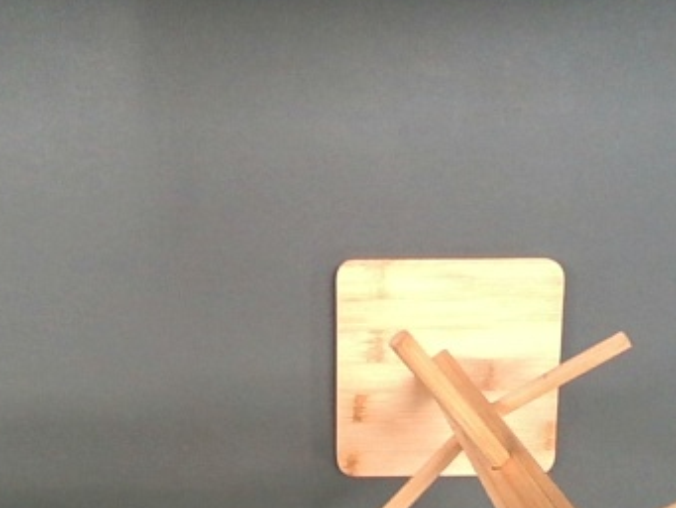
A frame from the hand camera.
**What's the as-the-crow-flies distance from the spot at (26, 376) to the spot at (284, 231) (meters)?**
approximately 0.221 m

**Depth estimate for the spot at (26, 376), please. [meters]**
approximately 0.555 m

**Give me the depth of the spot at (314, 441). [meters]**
approximately 0.567 m

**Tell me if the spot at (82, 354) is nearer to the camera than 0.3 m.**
no

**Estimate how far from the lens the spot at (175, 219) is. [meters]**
approximately 0.550 m

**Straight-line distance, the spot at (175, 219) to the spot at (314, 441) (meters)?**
approximately 0.193 m

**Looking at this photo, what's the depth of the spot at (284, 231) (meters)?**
approximately 0.554 m

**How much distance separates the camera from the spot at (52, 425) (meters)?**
approximately 0.558 m

